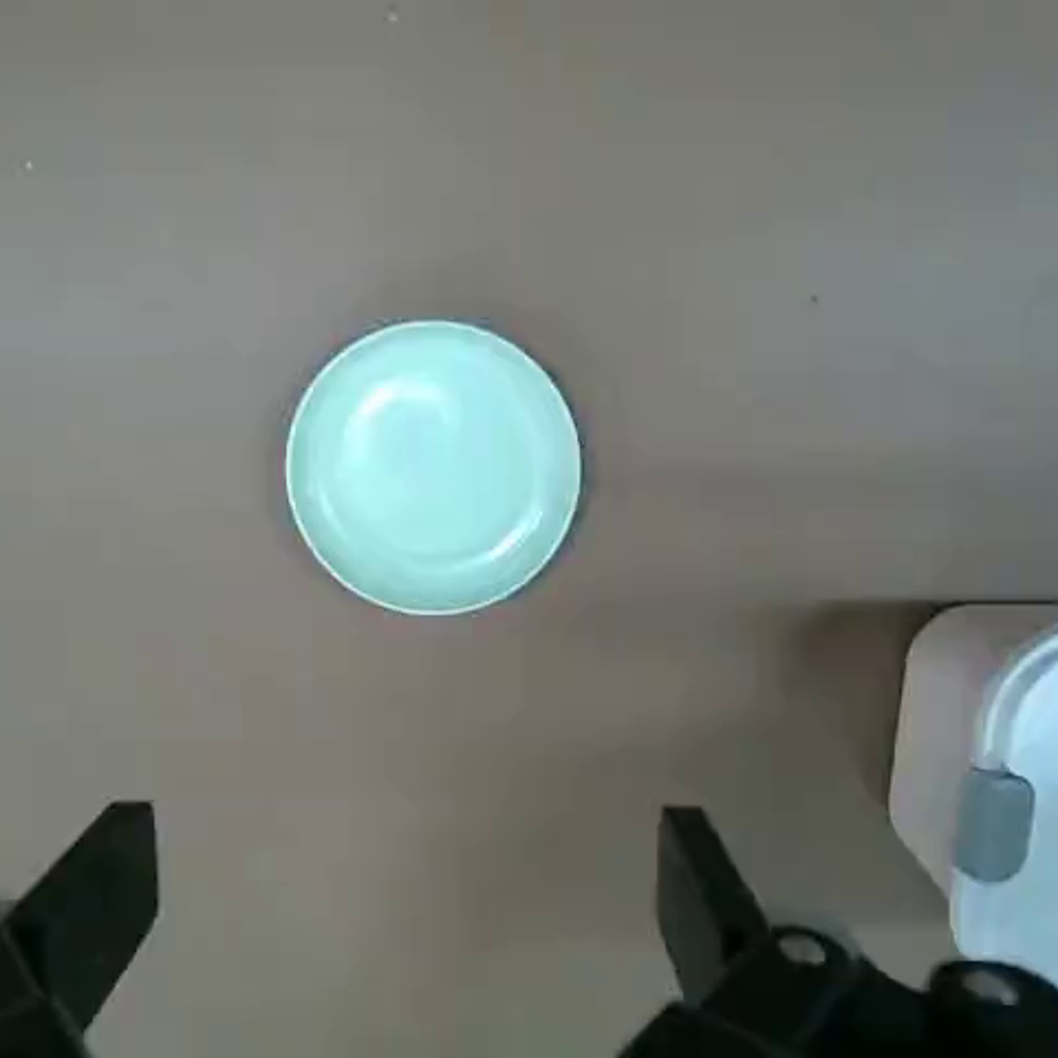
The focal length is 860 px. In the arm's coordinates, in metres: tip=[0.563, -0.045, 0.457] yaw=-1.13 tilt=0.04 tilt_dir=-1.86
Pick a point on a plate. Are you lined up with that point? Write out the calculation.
Plate: pixel (435, 466)
Spot straight below the gripper: (439, 517)
Gap right in the picture ≈ -0.003 m
Gap up in the picture ≈ 0.037 m
Picture right, in the arm's axes = (cos(yaw), sin(yaw)) = (cos(-1.13), sin(-1.13)) = (0.427, -0.904)
Picture up, in the arm's axes = (-sin(yaw), cos(yaw)) = (0.904, 0.427)
Move = gap right × picture right + gap up × picture up = -0.003 × (0.427, -0.904) + 0.037 × (0.904, 0.427) = (0.032, 0.019) m
New position = tip + move = (0.563, -0.045) + (0.032, 0.019) = (0.595, -0.026) m
Length of the move = √(0.032² + 0.019²) = 0.037 m
Lined up (within 0.02 m)? 0.037 ≥ 0.02, so no
